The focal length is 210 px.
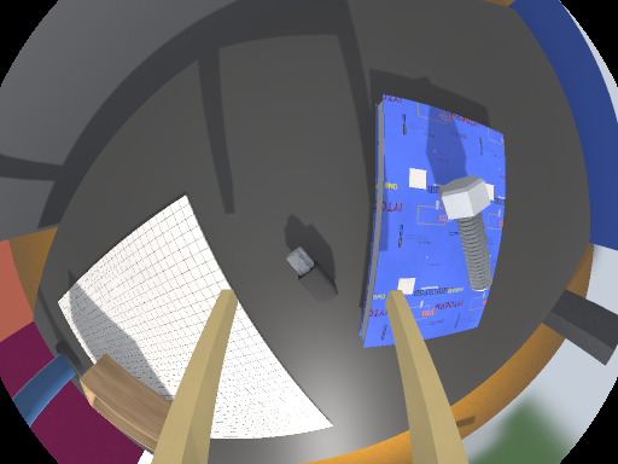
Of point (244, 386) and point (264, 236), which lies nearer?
point (264, 236)

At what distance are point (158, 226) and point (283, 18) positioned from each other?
0.203 metres

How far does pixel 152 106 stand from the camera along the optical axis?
12.4cm

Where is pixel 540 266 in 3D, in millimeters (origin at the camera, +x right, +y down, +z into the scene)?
(314, 47, 162)

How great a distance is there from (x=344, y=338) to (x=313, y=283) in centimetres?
6.7

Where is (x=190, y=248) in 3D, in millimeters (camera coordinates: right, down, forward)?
(-90, 12, 143)

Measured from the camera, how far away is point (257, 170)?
0.137m

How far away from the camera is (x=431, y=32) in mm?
116

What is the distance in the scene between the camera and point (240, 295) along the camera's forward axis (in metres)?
0.152

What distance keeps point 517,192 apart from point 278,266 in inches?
9.86

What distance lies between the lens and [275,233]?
145 mm

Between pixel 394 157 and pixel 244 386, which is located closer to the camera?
pixel 394 157

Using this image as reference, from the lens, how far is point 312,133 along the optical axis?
0.134 metres

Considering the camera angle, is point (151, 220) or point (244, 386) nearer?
point (151, 220)

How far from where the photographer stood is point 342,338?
6.33 inches

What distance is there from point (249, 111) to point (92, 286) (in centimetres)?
25.5

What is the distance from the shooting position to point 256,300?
0.501 feet
